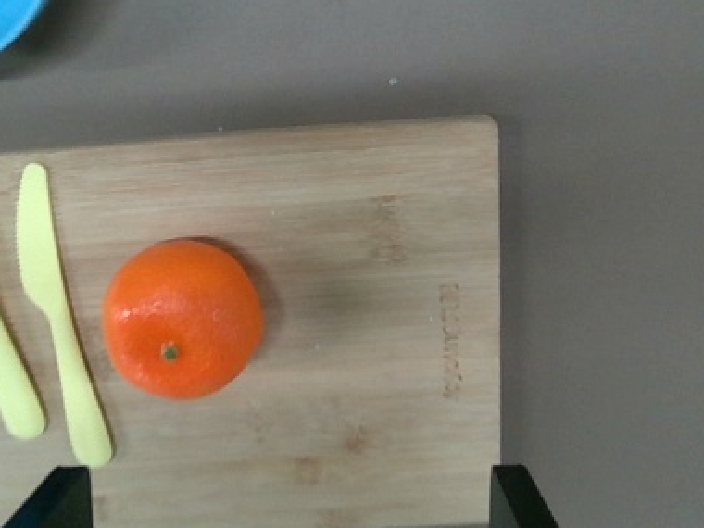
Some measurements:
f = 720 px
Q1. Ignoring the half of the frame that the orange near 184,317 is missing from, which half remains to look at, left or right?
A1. left

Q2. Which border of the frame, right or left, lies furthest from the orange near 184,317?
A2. right

